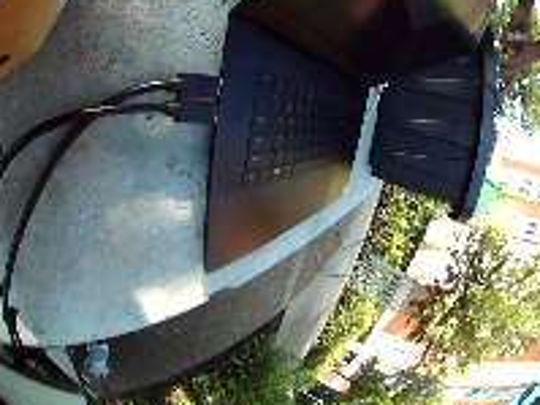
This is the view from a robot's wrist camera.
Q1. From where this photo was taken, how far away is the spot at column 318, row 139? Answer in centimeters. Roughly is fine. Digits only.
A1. 27

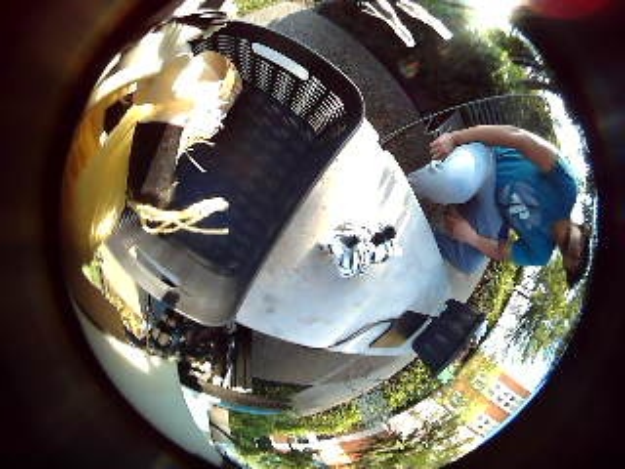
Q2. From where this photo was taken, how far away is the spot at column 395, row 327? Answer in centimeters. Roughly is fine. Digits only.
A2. 51

